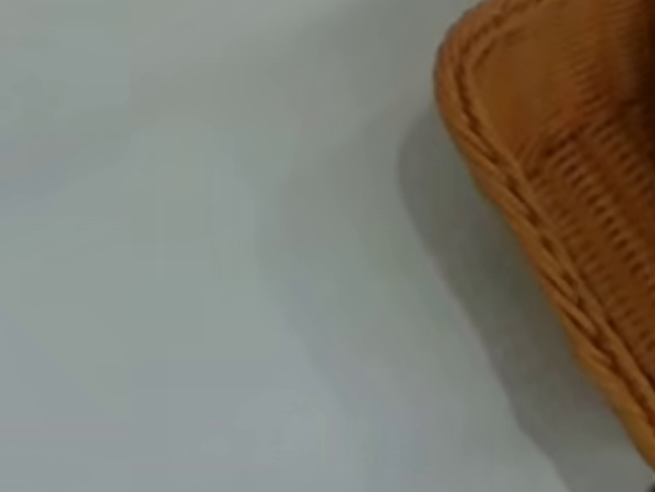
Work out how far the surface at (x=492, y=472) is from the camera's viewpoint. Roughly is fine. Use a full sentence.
The surface at (x=492, y=472) lies at roughly 0.51 meters from the camera.
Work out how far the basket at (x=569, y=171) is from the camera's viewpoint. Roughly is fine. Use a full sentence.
The basket at (x=569, y=171) lies at roughly 0.56 meters from the camera.
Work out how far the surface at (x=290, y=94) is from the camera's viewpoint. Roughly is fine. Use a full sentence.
The surface at (x=290, y=94) lies at roughly 0.57 meters from the camera.
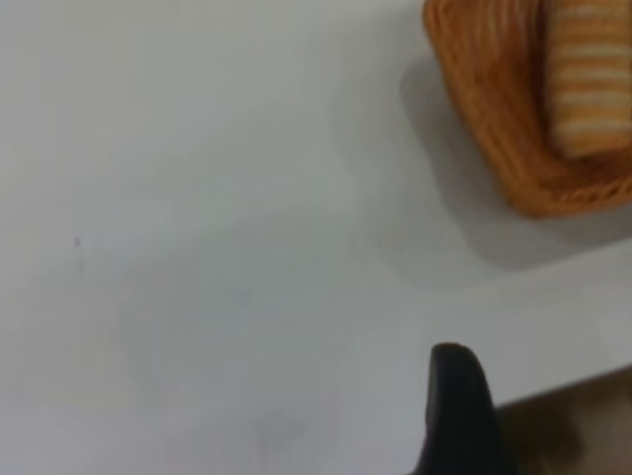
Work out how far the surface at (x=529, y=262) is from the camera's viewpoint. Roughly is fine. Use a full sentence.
The surface at (x=529, y=262) lies at roughly 0.46 meters from the camera.
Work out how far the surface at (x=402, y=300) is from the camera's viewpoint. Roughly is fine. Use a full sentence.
The surface at (x=402, y=300) lies at roughly 0.46 meters from the camera.
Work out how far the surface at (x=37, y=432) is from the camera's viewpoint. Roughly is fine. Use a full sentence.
The surface at (x=37, y=432) lies at roughly 0.43 meters from the camera.
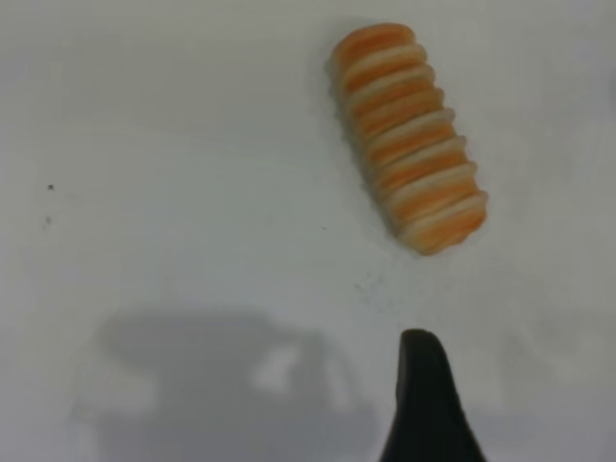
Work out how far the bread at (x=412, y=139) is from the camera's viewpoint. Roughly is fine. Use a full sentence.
The bread at (x=412, y=139) lies at roughly 0.31 meters from the camera.
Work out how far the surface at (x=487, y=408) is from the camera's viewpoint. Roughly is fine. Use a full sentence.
The surface at (x=487, y=408) lies at roughly 0.32 meters from the camera.
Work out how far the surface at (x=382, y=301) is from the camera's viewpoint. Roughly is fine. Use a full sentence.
The surface at (x=382, y=301) lies at roughly 0.33 meters from the camera.
